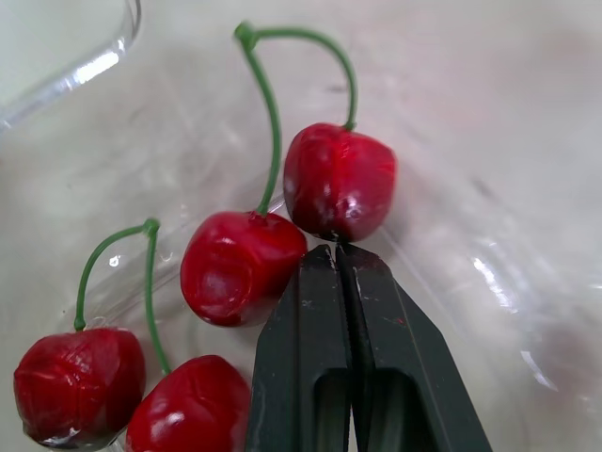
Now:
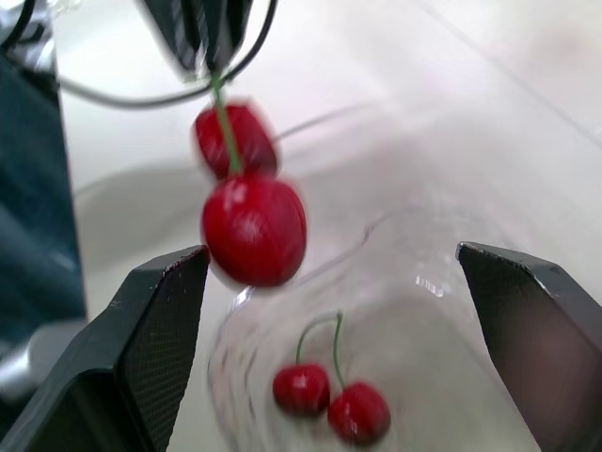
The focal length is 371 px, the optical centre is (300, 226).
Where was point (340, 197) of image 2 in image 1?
out of view
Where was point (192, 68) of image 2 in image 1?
moved
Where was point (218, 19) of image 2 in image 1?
moved
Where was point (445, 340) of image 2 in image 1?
hidden
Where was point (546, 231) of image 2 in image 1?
[589, 25]
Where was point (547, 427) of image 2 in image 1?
on the gripper
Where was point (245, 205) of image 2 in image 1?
moved
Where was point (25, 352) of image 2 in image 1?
out of view
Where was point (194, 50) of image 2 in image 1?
moved
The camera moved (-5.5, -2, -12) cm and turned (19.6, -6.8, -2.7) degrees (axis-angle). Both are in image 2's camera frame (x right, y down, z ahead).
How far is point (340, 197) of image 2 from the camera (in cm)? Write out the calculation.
In image 1: out of view, so can't triangulate
Depth ≈ 27.4 cm
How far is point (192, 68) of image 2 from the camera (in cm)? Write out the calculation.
In image 1: it moved, so can't triangulate
Depth ≈ 7.4 cm
